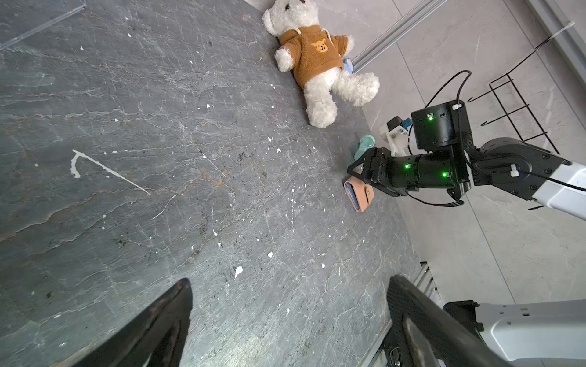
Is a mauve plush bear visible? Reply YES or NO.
NO.

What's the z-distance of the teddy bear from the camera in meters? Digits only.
0.454

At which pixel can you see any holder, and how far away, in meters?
x=361, y=195, 0.515 metres

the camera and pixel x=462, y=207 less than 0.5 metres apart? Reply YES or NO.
NO.

